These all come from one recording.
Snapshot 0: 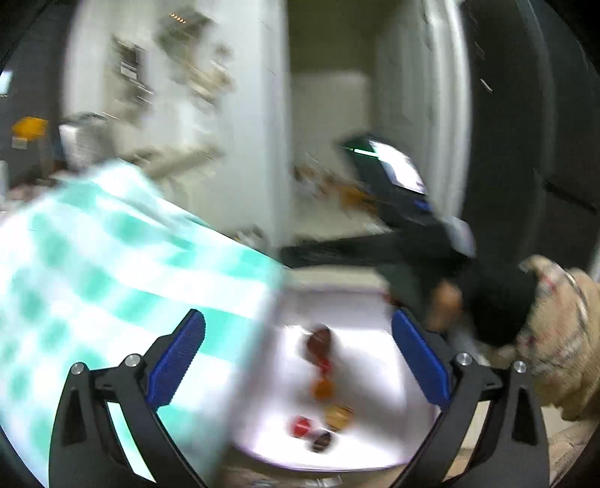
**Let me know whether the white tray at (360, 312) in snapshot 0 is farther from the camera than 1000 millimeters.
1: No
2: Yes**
1

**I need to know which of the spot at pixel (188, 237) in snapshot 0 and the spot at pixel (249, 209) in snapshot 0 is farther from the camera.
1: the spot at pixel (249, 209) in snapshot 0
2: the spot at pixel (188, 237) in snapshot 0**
1

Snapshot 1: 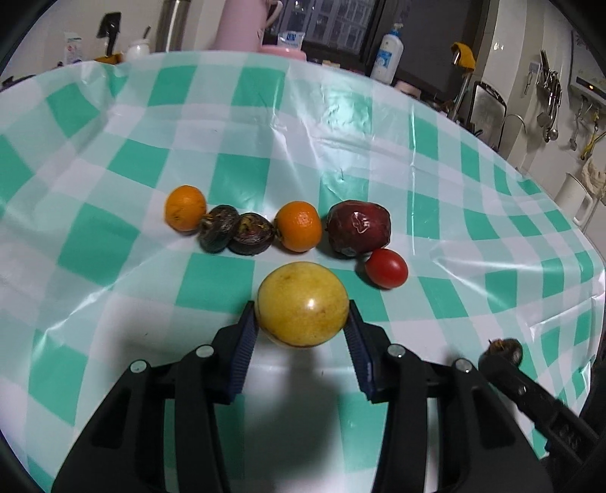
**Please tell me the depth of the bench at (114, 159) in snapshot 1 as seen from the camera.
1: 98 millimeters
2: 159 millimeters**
2

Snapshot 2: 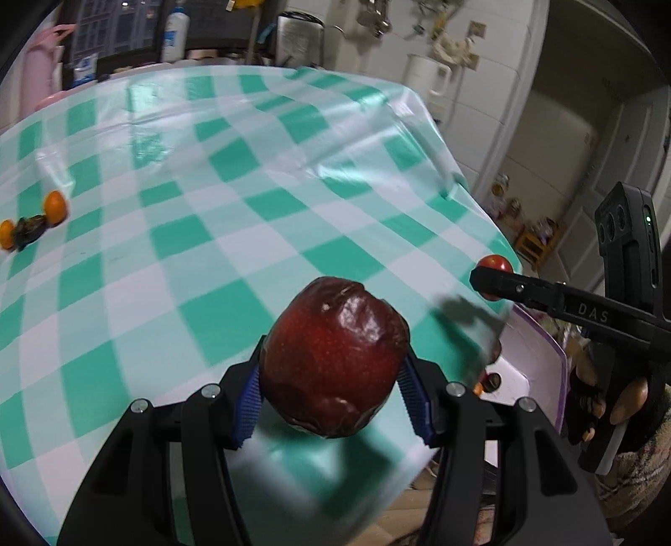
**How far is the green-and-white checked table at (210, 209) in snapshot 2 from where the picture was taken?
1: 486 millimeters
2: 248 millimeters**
2

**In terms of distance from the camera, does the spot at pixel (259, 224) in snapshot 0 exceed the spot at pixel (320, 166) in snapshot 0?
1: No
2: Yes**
1

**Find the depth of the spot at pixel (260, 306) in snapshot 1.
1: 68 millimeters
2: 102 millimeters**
2

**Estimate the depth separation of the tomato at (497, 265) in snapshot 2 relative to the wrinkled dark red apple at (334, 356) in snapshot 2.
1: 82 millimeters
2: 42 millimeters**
1

